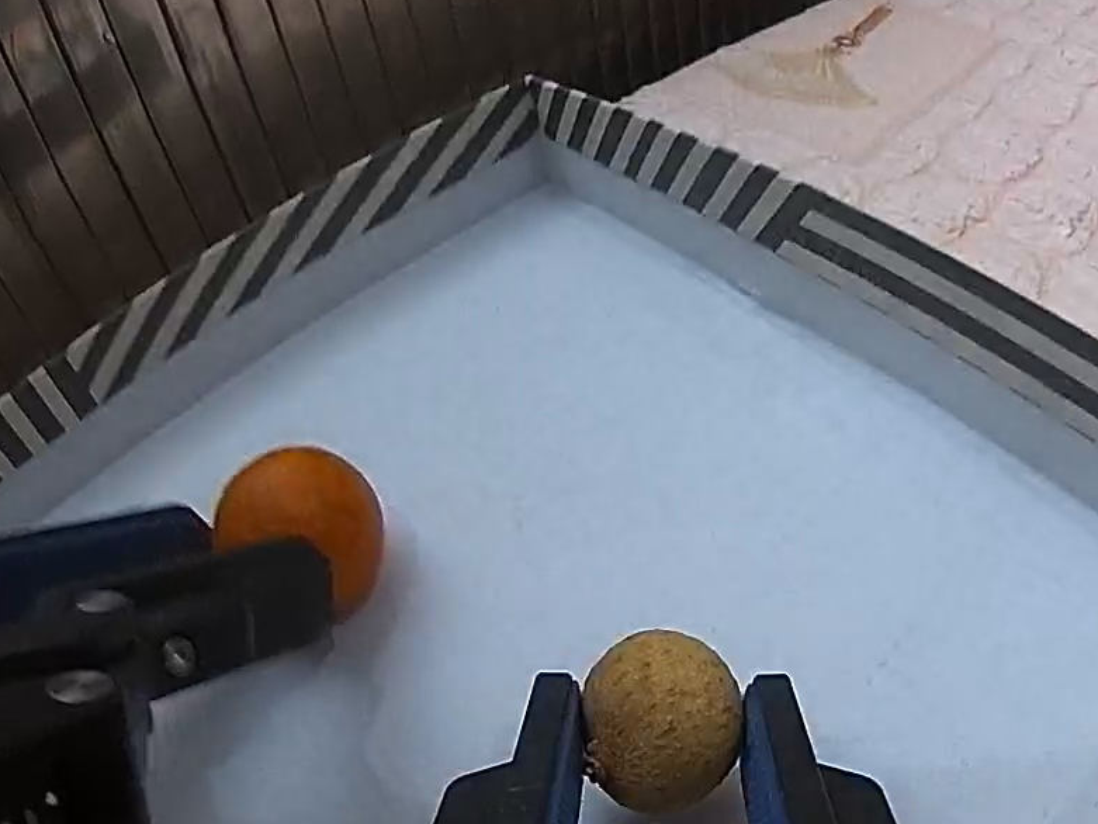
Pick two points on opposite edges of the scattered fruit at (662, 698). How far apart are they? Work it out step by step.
Actual span ≈ 2.5 cm
Edge pixels: (662, 630), (662, 812)
Apparent span = 812 - 630 = 182 px
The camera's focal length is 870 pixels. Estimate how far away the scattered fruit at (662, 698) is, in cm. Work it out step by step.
Depth = focal length · actual span / apparent span = 870 · 2.5 / 182 = 12.0 cm
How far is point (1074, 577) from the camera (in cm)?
14.5
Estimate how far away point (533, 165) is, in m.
0.238
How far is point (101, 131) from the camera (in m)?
0.273
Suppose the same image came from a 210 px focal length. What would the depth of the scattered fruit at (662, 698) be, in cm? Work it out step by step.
Depth = focal length · actual span / apparent span = 210 · 2.5 / 182 = 2.9 cm
